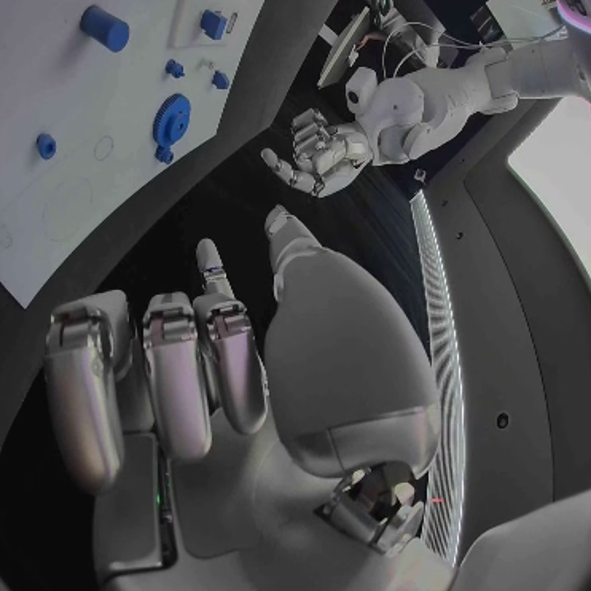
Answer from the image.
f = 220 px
**Question:** Point column 432, row 340 and the gear at column 171, row 125: which of them is farther from the lens?
**Answer:** I'd go with point column 432, row 340.

**Question:** Estimate the distance between the camera and point column 459, row 214.
**Answer:** Close to 6.6 feet.

**Question:** How much greater is the camera distance to point column 349, row 40 than to point column 177, row 82?
**Answer:** 3.0 feet behind.

